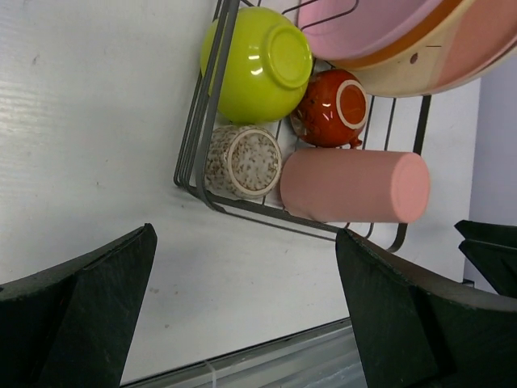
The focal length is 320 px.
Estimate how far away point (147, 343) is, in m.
0.299
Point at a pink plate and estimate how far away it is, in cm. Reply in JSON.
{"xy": [354, 35], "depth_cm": 29.6}
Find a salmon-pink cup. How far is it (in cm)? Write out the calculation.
Location: (329, 185)
Endpoints: (353, 220), (356, 149)
Apparent span = sqrt((356 - 353)**2 + (220 - 149)**2) = 71 px
Real span ~ 6.6 cm
Depth = focal length * real span / apparent span = 320 * 6.6 / 71 = 29.7 cm
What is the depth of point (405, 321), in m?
0.079
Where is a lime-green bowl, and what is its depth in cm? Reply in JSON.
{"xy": [270, 58], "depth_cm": 25.5}
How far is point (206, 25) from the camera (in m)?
0.309
